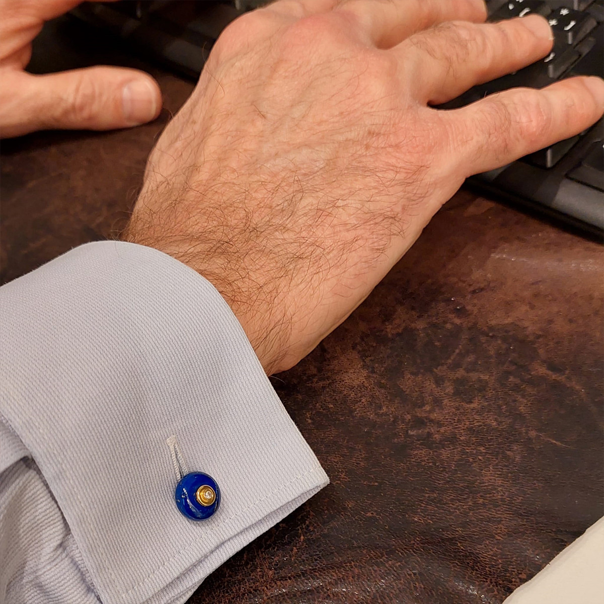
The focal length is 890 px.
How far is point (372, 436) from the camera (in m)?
0.275
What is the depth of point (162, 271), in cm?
26.8
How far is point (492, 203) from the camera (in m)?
0.323
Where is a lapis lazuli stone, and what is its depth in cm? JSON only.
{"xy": [191, 499], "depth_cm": 24.9}
